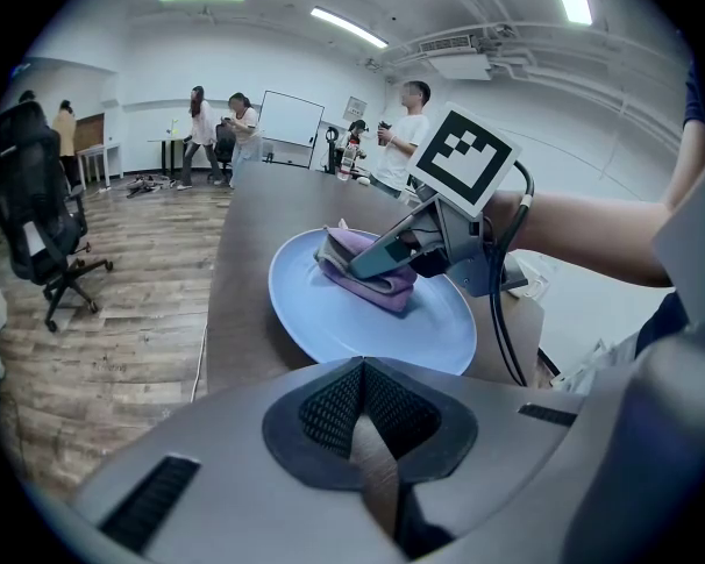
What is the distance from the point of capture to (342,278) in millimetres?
207

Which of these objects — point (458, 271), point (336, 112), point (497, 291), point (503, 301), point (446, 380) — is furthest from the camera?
point (336, 112)

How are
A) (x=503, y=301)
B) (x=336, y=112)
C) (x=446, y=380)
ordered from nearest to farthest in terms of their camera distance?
(x=446, y=380)
(x=503, y=301)
(x=336, y=112)

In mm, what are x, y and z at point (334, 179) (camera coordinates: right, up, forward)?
(-96, 524, 817)

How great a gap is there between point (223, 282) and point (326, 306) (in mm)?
114

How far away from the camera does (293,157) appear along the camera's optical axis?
3.49 meters

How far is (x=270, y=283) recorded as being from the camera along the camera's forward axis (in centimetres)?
14.0

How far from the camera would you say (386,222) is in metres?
0.48

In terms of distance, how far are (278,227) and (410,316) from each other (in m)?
0.25

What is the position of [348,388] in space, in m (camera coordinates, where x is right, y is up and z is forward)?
(-0.002, -0.057, 0.086)

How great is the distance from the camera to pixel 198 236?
52.68 inches

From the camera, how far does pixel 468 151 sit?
0.280 ft

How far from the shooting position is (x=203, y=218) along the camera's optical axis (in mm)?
1588

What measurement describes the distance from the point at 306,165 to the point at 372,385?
4791mm

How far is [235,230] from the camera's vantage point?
239 millimetres

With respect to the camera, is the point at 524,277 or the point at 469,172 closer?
the point at 469,172

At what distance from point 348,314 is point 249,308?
0.10 metres

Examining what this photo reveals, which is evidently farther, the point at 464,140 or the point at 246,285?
the point at 246,285

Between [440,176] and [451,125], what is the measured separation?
3.8cm

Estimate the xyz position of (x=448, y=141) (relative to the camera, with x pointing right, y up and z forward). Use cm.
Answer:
(6.5, 9.5, 8.9)

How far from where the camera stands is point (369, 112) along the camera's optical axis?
3.41 meters

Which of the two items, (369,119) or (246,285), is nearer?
(246,285)

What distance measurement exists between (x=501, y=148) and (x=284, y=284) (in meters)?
0.21
